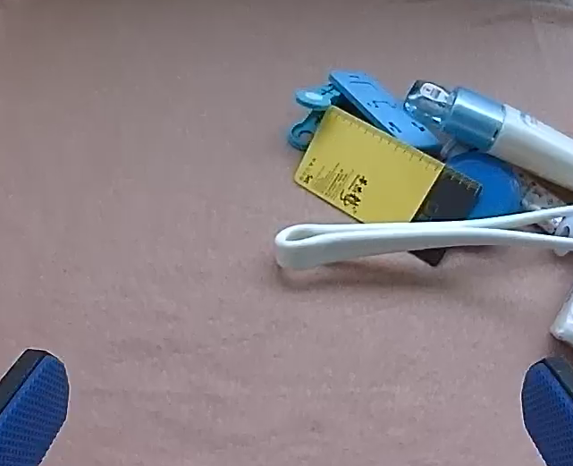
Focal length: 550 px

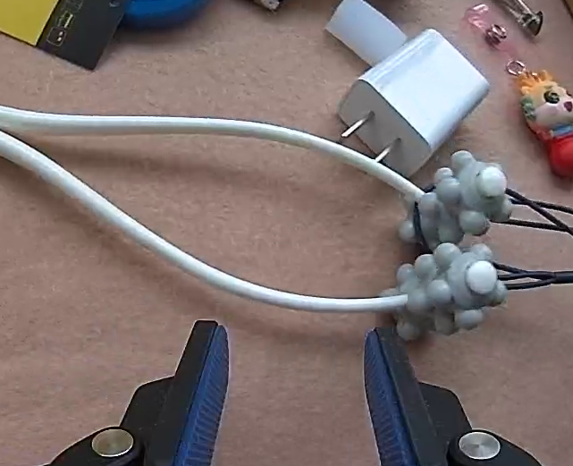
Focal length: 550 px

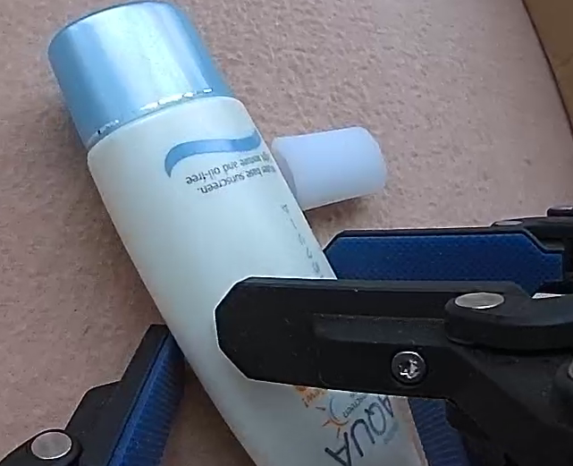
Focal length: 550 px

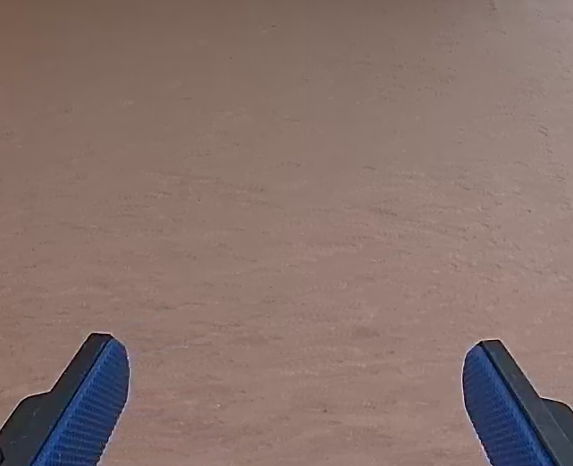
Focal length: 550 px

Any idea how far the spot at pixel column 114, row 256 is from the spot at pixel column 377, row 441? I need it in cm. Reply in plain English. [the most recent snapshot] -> Somewhere around 14.6 centimeters.
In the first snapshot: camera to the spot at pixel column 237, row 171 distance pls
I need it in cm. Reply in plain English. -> Close to 30.8 centimeters.
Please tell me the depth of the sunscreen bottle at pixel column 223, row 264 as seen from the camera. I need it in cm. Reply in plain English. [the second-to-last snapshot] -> I'd estimate 10.7 centimeters.
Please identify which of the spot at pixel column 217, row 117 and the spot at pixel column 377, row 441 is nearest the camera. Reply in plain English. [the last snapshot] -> Going with the spot at pixel column 377, row 441.
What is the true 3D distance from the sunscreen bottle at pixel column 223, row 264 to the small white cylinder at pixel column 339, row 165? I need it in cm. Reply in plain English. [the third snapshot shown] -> Somewhere around 5.9 centimeters.
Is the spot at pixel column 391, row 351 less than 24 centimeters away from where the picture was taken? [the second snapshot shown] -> Yes
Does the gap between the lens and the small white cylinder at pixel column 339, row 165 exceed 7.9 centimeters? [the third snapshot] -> Yes
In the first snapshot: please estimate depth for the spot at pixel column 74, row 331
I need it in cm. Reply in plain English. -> I'd say 25.3 centimeters.
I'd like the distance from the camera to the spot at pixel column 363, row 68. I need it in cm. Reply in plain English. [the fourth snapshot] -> Around 32.9 centimeters.
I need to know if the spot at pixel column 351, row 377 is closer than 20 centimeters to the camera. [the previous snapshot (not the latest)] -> Yes
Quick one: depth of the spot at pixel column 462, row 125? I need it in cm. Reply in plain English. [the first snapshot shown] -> Close to 28.1 centimeters.
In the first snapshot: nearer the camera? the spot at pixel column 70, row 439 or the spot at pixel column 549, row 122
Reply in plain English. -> The nearer one is the spot at pixel column 70, row 439.
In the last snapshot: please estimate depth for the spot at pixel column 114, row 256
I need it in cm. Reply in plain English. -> About 25.1 centimeters.
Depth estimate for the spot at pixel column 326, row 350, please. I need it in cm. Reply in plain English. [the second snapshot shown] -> 16.0 centimeters or so.
